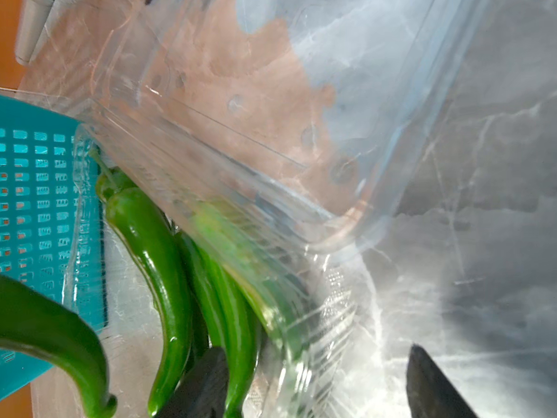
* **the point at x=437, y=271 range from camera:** 106 millimetres
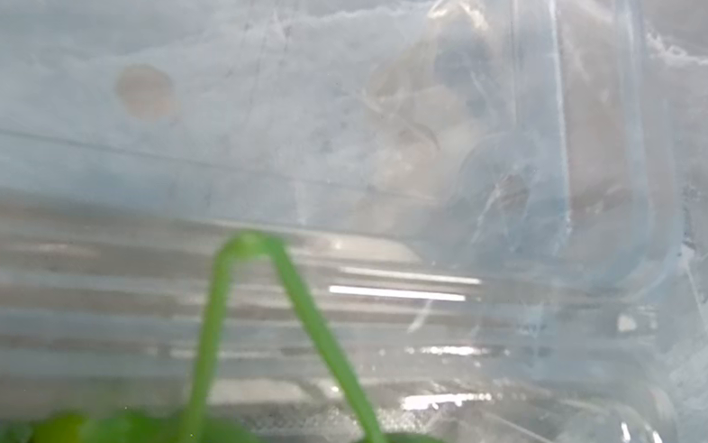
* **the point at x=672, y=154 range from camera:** 167 millimetres
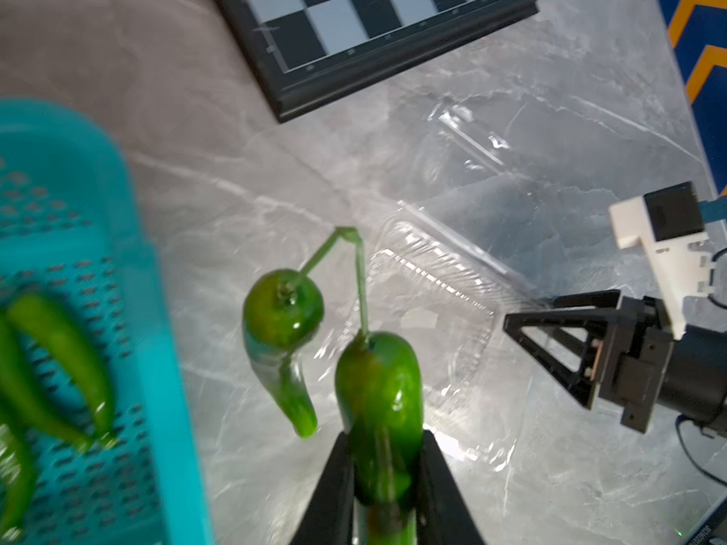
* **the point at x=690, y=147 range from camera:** 387 millimetres
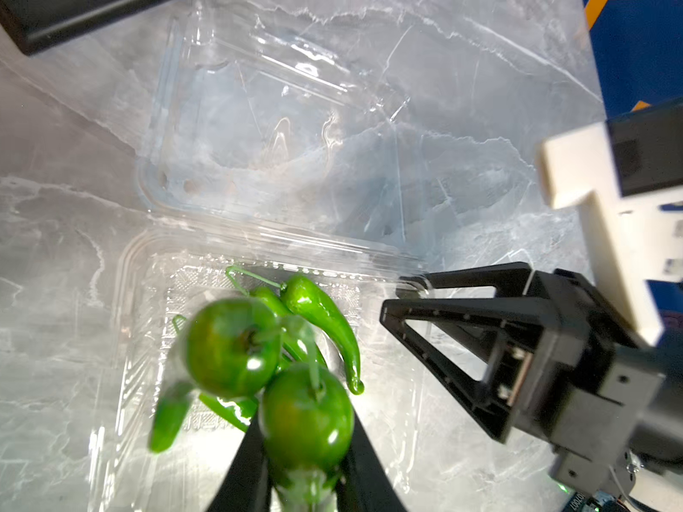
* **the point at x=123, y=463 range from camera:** 155 millimetres
